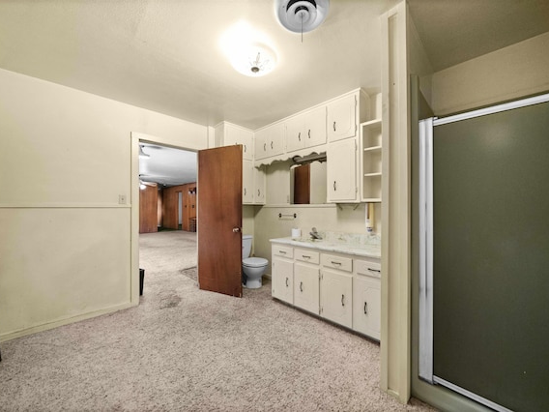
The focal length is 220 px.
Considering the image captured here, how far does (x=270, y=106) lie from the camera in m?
2.86

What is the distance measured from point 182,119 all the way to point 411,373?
369 cm

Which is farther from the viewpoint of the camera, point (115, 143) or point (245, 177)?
point (245, 177)

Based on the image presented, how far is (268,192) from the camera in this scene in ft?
12.4

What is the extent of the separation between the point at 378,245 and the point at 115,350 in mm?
2596

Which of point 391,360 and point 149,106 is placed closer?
point 391,360

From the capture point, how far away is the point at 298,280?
8.28 ft

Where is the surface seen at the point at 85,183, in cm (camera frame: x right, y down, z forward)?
(-203, -24, 257)

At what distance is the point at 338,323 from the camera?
7.05ft

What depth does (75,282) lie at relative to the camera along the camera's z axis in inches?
98.0

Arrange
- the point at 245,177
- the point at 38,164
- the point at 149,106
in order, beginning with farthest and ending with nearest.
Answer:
the point at 245,177 → the point at 149,106 → the point at 38,164

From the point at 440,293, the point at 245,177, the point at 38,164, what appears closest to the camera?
the point at 440,293

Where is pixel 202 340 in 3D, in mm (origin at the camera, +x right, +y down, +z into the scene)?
(-632, 1206, 2047)

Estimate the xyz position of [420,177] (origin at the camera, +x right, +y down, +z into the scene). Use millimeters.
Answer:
(902, -174, 1324)

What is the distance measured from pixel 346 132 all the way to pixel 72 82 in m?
2.87

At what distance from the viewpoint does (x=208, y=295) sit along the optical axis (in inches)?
122

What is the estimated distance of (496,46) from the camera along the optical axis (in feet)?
5.44

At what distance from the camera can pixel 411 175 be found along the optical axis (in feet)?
4.46

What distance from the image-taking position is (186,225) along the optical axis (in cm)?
1113

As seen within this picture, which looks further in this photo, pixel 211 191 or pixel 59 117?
pixel 211 191

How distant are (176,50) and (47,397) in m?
2.56

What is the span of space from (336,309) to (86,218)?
111 inches

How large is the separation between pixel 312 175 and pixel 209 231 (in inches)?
66.7
